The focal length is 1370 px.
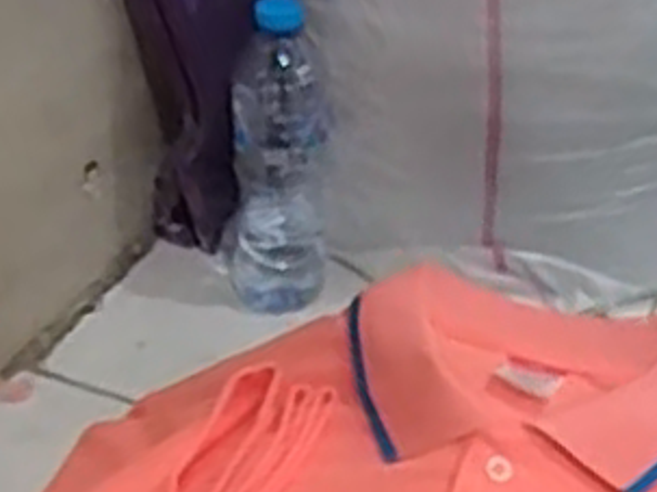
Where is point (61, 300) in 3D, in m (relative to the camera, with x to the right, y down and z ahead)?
(-0.186, 0.038, 0.963)

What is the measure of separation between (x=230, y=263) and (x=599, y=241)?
27.9 cm

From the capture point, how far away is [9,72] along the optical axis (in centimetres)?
86.9

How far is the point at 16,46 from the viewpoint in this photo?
86.9cm

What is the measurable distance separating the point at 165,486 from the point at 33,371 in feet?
1.012

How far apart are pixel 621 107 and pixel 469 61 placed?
0.107 meters

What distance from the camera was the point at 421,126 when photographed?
37.95 inches

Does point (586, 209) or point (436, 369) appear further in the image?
point (586, 209)

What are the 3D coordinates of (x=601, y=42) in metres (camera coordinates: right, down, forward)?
(0.177, -0.132, 0.883)

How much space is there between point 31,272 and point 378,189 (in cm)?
25.3

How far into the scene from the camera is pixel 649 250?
1023 mm

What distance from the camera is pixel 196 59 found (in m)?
1.006

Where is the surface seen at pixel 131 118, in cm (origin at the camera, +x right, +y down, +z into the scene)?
(-14.4, -9.3, 100.1)

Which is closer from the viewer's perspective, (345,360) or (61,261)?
(345,360)

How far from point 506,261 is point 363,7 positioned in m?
0.222

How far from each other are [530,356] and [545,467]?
0.087 metres

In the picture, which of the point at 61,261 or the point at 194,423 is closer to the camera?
the point at 194,423

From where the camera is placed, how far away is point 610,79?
2.955 feet

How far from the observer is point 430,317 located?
2.206ft

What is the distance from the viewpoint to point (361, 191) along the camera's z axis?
1004 mm

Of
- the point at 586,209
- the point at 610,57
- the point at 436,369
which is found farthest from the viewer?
the point at 586,209

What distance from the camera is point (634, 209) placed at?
99.0 centimetres

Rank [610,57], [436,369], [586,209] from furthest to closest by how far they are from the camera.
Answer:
[586,209] > [610,57] > [436,369]
